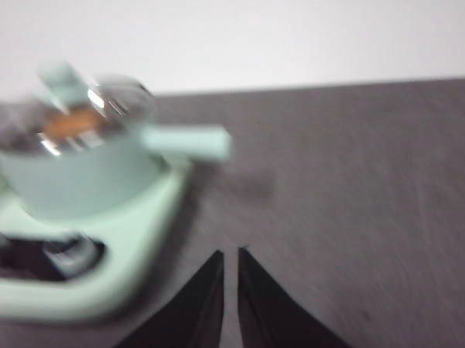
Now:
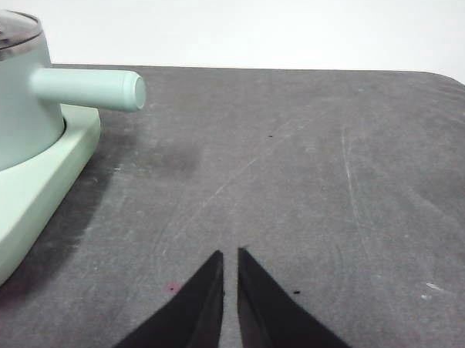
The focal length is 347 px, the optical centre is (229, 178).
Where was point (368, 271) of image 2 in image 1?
[436, 297]
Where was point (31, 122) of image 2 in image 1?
[144, 170]
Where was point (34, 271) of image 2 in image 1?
[150, 286]
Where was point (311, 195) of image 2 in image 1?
[381, 220]
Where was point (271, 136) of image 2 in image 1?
[343, 160]
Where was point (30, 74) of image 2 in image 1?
[143, 134]
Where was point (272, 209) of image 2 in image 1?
[343, 234]
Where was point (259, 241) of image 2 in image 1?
[331, 265]
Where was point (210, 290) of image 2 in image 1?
on the gripper
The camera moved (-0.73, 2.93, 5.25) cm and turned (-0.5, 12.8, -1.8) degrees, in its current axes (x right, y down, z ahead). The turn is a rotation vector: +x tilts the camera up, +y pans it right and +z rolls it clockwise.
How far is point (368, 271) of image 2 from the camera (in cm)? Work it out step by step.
Same point in image 1: (436, 297)
Lens distortion: small
Corrected for the turn = (436, 297) rotated by (0.5, -12.8, 1.8) degrees = (338, 287)
Parallax in x = 338 − 368 = -30 px
Pixels from centre = 338 − 229 = 109 px
Depth = (focal length × move right − pixels from centre × move ahead) ÷ parallax = (347 × (-0.73) − 109 × 5.25) ÷ (-30) = (-253.31 − 572.25) ÷ (-30) = -825.56 ÷ (-30) = 27.5 cm
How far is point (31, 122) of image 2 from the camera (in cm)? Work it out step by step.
Same point in image 1: (144, 170)
Lens distortion: small
Corrected for the turn = (144, 170) rotated by (0.5, -12.8, 1.8) degrees = (56, 162)
Parallax in y = 162 − 122 = 40 px
Pixels from centre = 162 − 178 = -16 px
Depth = (focal length × move down − pixels from centre × move ahead) ÷ parallax = (347 × 2.93 − (-16) × 5.25) ÷ 40 = (1016.71 − (-84)) ÷ 40 = 1100.71 ÷ 40 = 27.5 cm
